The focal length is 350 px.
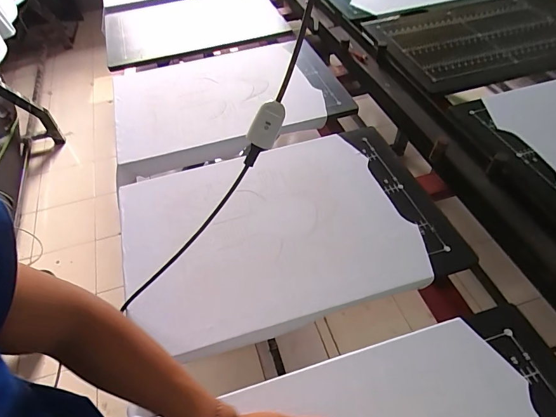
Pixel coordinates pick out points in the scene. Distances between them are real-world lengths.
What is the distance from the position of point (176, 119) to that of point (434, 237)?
0.725 m

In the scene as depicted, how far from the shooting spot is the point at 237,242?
0.645 metres

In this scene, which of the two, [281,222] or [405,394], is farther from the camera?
[281,222]

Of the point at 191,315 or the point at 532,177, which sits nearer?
the point at 191,315

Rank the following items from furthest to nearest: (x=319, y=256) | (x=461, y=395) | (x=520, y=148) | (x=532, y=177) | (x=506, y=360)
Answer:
(x=520, y=148) → (x=532, y=177) → (x=319, y=256) → (x=506, y=360) → (x=461, y=395)

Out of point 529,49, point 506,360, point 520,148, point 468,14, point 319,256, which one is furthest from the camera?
point 468,14

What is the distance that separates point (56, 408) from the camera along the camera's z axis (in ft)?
1.082

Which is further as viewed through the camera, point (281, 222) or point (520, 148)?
point (520, 148)

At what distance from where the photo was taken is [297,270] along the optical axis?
62.2 cm

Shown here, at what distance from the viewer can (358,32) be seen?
50.82 inches

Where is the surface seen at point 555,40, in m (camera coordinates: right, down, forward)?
(0.804, -0.484, 1.097)

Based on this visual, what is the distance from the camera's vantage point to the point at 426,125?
1.116m

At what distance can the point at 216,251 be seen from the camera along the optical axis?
632 millimetres

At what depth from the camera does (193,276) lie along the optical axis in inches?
23.76

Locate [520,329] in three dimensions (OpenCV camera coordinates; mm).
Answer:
(360, 182, 533)

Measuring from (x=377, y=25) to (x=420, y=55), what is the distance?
0.766 ft

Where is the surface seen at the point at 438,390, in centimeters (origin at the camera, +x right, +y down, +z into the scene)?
(21.2, 24.1, 46.4)

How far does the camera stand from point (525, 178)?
0.715 metres

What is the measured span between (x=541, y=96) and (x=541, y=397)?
737 mm

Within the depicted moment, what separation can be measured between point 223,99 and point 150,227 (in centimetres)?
44.7

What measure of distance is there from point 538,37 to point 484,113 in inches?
17.07

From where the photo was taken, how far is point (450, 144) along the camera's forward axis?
0.737 meters

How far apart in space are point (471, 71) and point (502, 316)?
2.469ft
